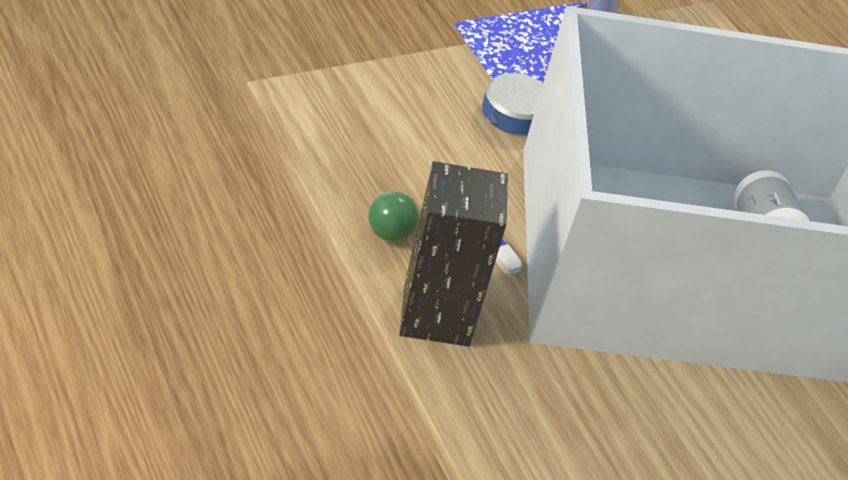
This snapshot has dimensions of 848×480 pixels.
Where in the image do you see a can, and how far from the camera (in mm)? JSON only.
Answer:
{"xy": [511, 102], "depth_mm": 1568}

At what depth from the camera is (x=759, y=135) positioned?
1.520 meters

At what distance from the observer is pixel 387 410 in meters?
2.048

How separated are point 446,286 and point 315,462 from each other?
2.527 feet

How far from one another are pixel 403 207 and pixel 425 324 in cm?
14.3

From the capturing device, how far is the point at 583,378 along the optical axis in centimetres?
133.7

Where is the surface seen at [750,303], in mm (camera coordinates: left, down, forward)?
(-333, 65, 1302)

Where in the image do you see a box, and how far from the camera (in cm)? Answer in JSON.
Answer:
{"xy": [453, 253], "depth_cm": 123.9}

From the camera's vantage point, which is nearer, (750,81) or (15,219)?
(750,81)

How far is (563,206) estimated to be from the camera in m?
1.278

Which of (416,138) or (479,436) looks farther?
(416,138)

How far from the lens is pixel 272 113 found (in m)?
1.538

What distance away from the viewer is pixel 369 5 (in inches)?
108.81

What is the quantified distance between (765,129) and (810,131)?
5.3cm

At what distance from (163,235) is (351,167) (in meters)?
0.818

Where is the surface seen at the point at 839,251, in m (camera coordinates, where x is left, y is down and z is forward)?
(-0.404, 0.011, 1.243)

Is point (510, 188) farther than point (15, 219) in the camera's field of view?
No

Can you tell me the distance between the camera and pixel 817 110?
149.0 centimetres

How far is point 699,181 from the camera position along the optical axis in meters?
1.574
